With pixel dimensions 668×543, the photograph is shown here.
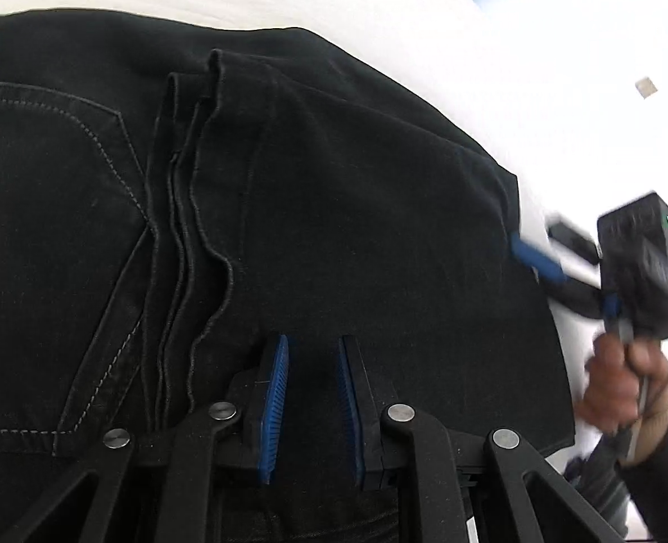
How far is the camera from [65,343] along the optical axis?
3.28 inches

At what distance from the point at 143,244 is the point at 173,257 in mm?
12

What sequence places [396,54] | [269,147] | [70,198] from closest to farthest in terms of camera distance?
[70,198] → [269,147] → [396,54]

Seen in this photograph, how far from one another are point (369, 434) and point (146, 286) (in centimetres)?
8.3

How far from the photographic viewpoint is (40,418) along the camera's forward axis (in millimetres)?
71

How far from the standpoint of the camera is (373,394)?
9.1 cm

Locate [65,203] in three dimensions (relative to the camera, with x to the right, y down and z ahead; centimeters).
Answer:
(-9.2, -2.3, 9.2)

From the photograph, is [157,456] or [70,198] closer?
[157,456]

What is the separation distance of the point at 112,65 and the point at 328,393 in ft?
0.567

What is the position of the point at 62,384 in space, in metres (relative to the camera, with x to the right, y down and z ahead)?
(-0.084, 0.036, 0.079)

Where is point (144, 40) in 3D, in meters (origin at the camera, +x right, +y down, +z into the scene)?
(-0.090, -0.113, 0.122)

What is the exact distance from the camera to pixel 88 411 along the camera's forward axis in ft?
0.269

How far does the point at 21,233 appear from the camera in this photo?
7.9cm

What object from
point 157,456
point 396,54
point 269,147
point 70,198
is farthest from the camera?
point 396,54

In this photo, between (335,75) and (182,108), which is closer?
(182,108)

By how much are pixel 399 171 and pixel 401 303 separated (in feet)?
0.228

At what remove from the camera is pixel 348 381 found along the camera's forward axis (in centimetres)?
9.7

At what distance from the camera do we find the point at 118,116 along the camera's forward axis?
11.1 cm

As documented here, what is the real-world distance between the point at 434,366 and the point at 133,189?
0.502 ft

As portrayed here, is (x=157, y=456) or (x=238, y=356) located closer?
(x=157, y=456)

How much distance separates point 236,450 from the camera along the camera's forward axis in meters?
0.068

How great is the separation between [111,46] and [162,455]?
173 millimetres

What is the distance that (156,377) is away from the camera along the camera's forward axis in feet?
0.317
